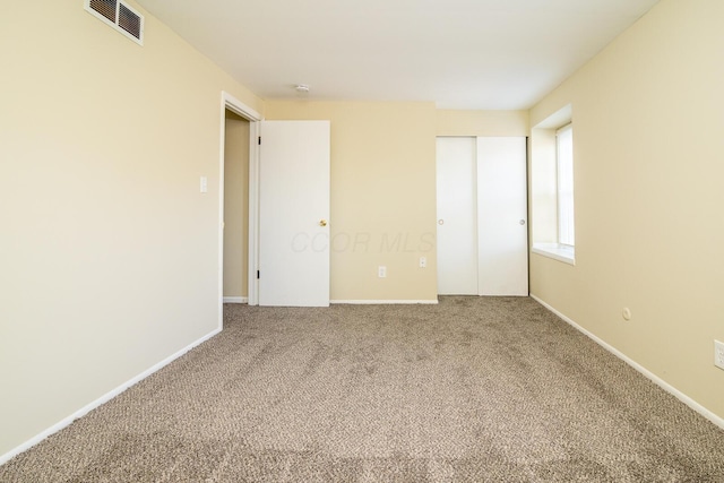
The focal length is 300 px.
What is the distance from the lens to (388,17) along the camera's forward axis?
6.10 ft

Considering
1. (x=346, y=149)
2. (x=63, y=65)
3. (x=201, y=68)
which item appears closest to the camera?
(x=63, y=65)

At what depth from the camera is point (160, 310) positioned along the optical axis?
1.96 metres

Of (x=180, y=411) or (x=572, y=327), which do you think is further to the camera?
(x=572, y=327)

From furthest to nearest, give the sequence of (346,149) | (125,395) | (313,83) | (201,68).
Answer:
(346,149)
(313,83)
(201,68)
(125,395)

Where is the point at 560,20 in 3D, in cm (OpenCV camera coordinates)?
(123, -137, 188)

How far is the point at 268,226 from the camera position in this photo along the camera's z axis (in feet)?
10.7

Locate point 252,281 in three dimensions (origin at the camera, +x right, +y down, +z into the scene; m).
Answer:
(-1.19, 0.43, 3.31)

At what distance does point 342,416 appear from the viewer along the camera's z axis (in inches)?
56.5

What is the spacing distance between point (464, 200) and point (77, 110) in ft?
11.3

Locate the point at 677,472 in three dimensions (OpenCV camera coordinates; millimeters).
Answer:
(1147, 840, 1104)

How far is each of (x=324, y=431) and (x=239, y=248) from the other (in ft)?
8.33

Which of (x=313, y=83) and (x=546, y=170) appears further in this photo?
(x=546, y=170)

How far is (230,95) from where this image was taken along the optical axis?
8.79 feet

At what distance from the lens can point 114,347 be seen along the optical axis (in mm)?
1640

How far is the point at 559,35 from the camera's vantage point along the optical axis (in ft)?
6.67

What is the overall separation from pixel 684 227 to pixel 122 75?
122 inches

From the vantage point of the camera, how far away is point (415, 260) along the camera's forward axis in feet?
11.1

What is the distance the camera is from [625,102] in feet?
6.59

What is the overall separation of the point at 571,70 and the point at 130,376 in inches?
153

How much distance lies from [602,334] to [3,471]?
10.9 ft

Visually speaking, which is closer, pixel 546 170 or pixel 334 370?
pixel 334 370

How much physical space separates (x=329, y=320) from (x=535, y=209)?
8.53 feet
